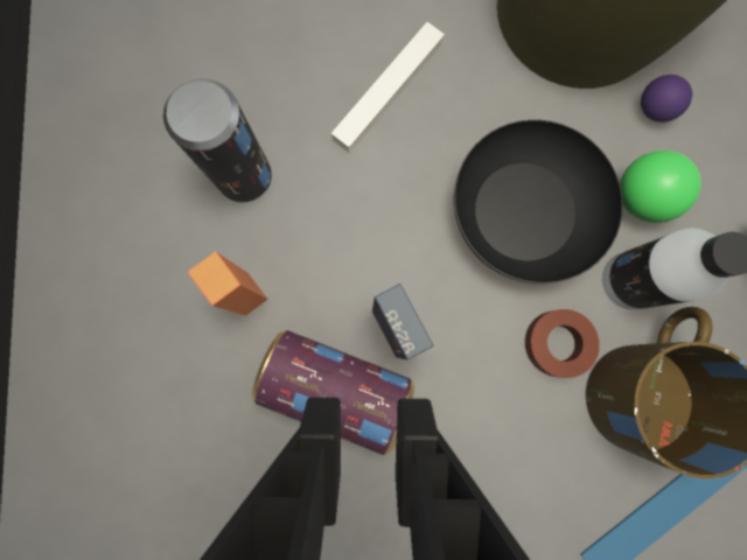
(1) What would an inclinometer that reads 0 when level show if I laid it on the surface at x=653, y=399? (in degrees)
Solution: 0
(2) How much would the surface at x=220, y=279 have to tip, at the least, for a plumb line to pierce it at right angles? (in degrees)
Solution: 0
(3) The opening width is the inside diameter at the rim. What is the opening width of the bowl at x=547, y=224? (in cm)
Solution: 14.6
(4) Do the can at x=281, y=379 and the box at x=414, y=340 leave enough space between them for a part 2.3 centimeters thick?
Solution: no
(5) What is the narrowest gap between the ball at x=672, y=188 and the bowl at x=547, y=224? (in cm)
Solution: 0.8
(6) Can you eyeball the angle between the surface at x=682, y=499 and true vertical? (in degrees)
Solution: 90
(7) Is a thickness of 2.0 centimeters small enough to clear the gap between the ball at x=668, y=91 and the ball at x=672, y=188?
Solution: yes
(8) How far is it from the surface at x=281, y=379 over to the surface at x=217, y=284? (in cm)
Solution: 9.0
